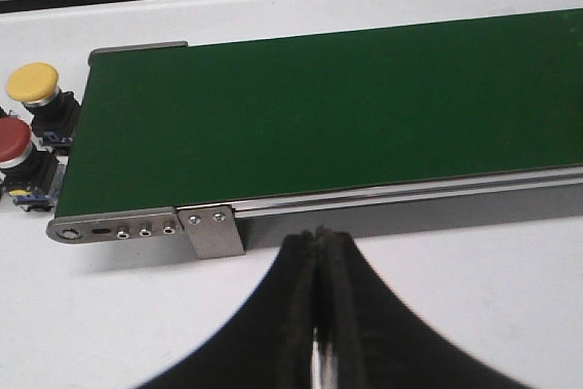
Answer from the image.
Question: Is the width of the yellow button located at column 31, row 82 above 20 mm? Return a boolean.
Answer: true

